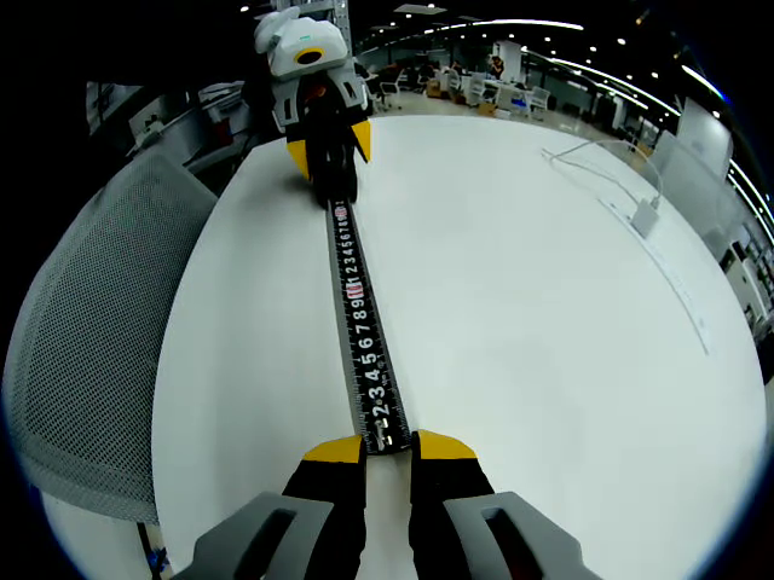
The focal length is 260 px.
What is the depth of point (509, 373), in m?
0.135
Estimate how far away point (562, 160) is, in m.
0.315
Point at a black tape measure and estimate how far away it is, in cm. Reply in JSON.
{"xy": [375, 395], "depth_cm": 12.9}
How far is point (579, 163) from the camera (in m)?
0.317
